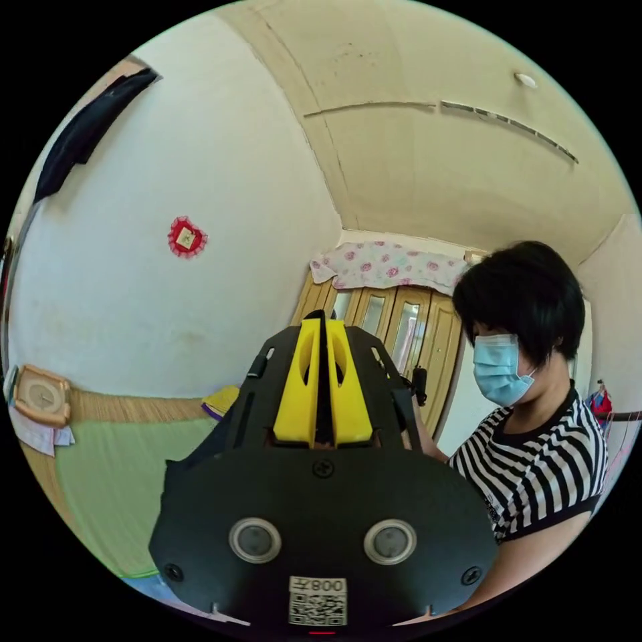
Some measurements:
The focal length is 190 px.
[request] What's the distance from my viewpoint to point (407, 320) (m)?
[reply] 1.79
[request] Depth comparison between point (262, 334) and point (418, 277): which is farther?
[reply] point (262, 334)
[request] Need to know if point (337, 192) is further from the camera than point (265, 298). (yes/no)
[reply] yes
